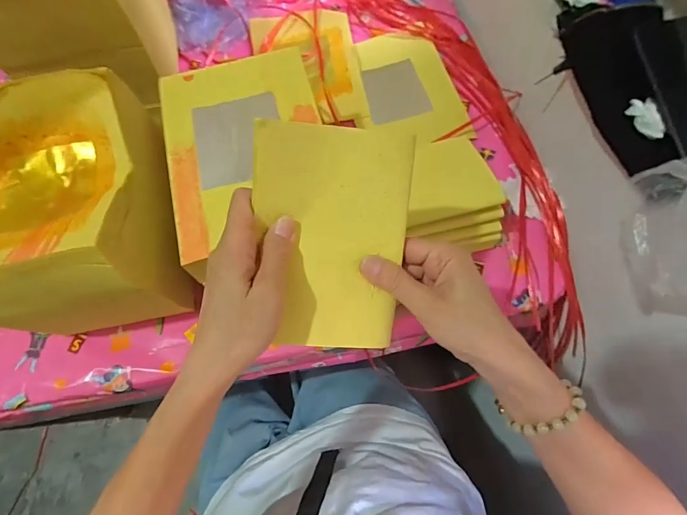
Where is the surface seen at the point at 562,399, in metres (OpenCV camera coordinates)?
(0.155, 0.102, 0.285)

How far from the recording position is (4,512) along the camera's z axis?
1.00 m

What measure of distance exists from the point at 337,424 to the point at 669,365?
0.40m

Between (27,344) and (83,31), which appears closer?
(83,31)

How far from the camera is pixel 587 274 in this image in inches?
18.92

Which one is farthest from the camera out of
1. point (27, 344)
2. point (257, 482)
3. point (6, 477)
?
point (6, 477)

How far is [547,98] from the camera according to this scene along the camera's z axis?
19.88 inches

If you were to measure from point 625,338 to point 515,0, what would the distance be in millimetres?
454

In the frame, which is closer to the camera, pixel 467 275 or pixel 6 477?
pixel 467 275

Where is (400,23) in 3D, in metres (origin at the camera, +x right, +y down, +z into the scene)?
(0.092, -0.380, 0.639)

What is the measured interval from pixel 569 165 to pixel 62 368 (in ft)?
2.13

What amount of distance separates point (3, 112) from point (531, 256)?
58.3 centimetres

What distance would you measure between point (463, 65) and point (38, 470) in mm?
1428

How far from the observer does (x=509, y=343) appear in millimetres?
272

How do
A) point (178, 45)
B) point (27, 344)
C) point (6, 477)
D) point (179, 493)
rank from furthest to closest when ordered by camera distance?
point (6, 477) → point (178, 45) → point (27, 344) → point (179, 493)

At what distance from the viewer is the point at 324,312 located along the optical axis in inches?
11.40

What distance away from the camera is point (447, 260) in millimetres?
287

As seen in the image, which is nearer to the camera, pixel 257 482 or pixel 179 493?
pixel 179 493

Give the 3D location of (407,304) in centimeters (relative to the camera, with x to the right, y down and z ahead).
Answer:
(4.5, 3.4, 28.3)

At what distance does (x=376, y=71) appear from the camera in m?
0.60

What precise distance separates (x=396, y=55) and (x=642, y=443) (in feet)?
1.97

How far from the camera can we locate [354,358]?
50.8 cm

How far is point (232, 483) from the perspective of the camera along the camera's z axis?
53.4cm
